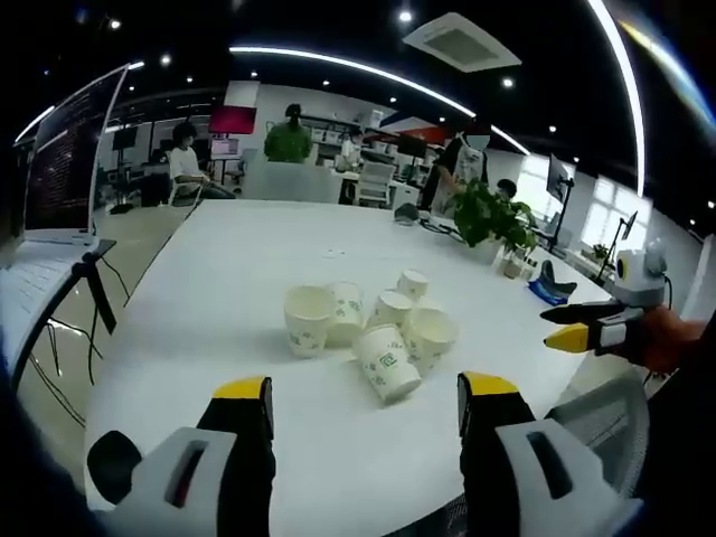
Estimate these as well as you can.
Length of the white paper cup at x=309, y=304 (longest side)? No need to be exact. Answer: Around 0.10 m, longest side.
narrower than 0.02 m, the white paper cup at x=309, y=304? Answer: No
Checking: how far is the plant at x=486, y=215 from my camera right now? No need to be exact. Answer: Around 0.74 m.
